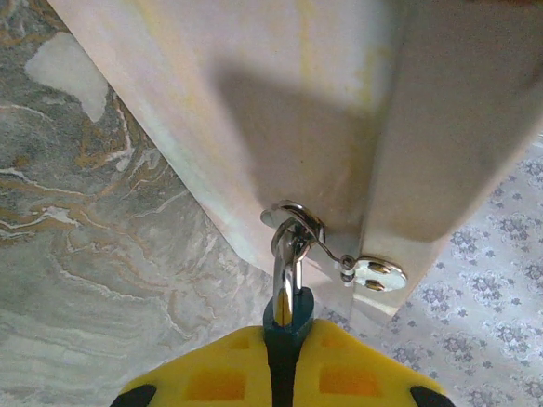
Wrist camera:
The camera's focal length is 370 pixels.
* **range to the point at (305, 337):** 8.2 centimeters.
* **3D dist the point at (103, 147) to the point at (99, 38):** 3.1 centimeters.
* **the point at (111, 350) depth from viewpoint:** 14.1 centimeters.
